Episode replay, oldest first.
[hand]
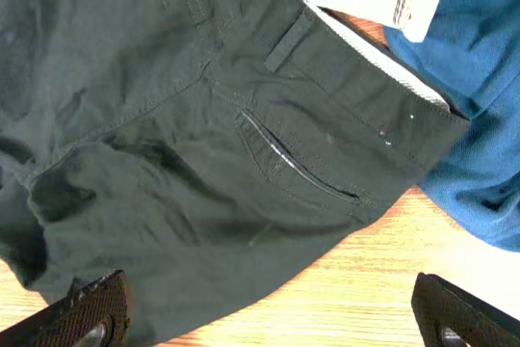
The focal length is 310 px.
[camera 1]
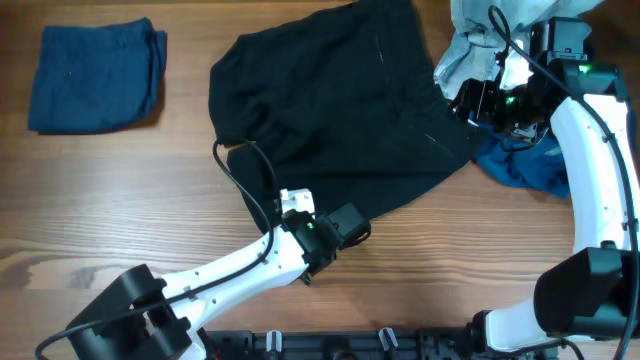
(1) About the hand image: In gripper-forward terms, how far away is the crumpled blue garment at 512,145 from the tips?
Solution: 0.122 m
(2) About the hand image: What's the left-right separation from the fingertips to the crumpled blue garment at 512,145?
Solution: Right: 0.154 m
